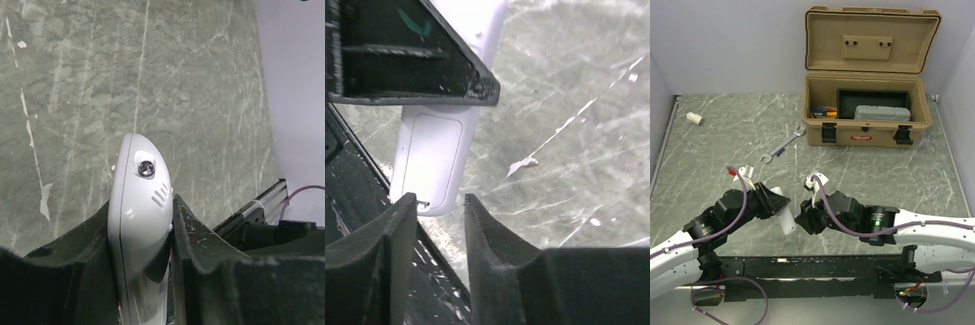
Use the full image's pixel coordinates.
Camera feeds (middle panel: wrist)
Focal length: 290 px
Q: Estimate the distance that separates the surface at (416, 124) and the black base rail located at (327, 169). Give it in inches. Round it.
A: 9 inches.
Q: Could you check if the black base rail located at (327, 169) is closer to the camera than 30 inches?
A: Yes.
Q: Tell me the distance between the surface at (365, 211) and the surface at (642, 277). Give it in inches. Round it.
A: 13 inches.
Q: Say how far the surface at (565, 79) is from the surface at (404, 205). Give it in inches. Round it.
A: 10 inches.
Q: What's the distance to the surface at (416, 124) from the camera position (inches)? Round it.
A: 6 inches.
Q: Is the surface at (630, 109) more distant from the camera than 28 inches?
A: No.
Q: distance from camera to the surface at (365, 211) (inches)? Round it.
A: 12 inches.
